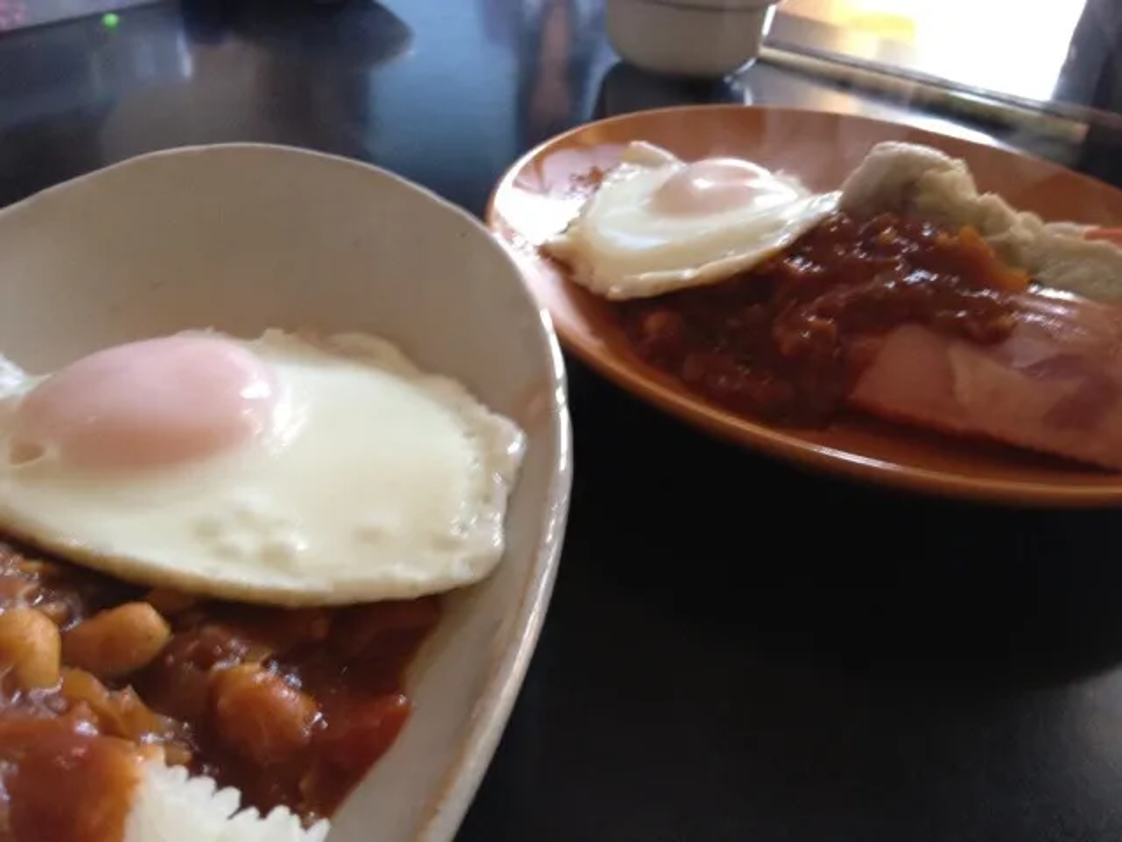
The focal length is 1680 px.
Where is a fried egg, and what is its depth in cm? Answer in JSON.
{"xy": [681, 223], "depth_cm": 51.3}
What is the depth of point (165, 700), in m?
0.355
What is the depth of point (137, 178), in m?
0.448
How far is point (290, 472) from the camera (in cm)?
39.2
